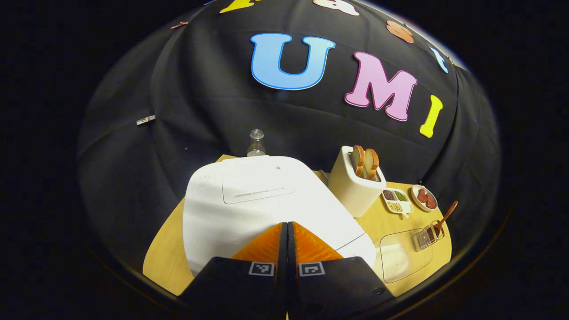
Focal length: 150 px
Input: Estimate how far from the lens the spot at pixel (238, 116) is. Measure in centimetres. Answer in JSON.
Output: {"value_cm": 50.4}
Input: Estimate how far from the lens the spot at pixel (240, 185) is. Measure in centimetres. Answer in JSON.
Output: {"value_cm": 21.8}
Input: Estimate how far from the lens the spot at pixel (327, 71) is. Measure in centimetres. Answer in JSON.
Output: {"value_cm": 40.4}
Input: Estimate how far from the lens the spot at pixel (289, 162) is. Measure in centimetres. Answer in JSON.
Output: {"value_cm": 29.0}
